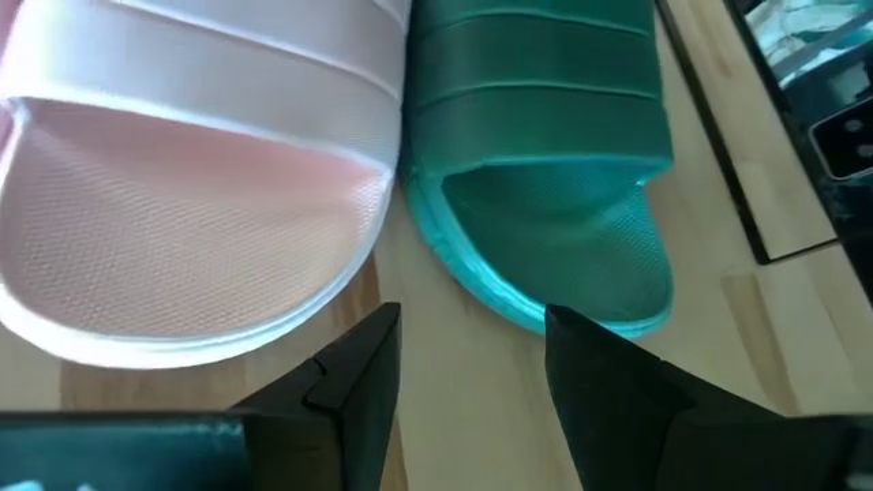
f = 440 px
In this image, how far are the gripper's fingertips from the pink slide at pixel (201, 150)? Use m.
Roughly 0.09 m
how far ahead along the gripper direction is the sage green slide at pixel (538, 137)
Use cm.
Roughly 6 cm
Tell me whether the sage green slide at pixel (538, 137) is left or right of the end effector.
Right
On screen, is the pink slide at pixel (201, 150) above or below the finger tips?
Above
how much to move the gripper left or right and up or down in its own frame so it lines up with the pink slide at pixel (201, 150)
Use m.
0.08 m to the left; 0.04 m up
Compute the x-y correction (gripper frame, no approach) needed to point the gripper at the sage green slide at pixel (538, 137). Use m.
0.02 m to the right; 0.04 m up
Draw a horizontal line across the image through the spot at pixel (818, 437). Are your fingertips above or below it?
Above
